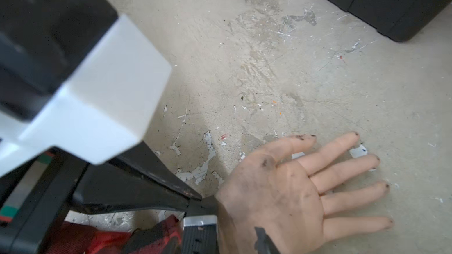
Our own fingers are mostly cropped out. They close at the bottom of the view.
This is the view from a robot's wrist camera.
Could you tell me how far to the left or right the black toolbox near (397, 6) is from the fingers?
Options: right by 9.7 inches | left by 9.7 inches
right by 9.7 inches
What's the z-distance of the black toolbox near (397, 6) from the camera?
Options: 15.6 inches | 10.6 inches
10.6 inches
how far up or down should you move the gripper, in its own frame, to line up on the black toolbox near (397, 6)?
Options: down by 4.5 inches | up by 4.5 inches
up by 4.5 inches
